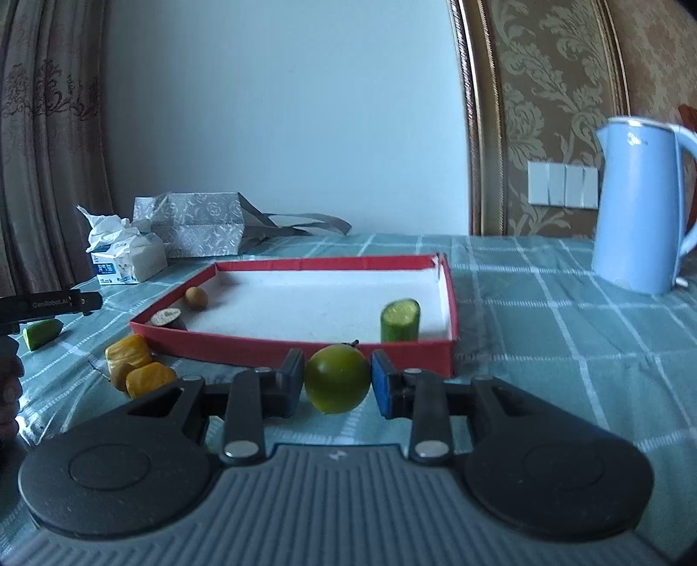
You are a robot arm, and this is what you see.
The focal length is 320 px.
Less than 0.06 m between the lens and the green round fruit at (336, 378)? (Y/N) N
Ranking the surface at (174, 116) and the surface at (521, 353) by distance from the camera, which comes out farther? The surface at (174, 116)
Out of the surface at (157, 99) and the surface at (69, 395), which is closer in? The surface at (69, 395)
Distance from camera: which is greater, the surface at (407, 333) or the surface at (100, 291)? The surface at (100, 291)
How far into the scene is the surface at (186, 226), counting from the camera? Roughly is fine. About 0.59 m
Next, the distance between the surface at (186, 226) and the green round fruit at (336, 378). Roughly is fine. About 0.57 m
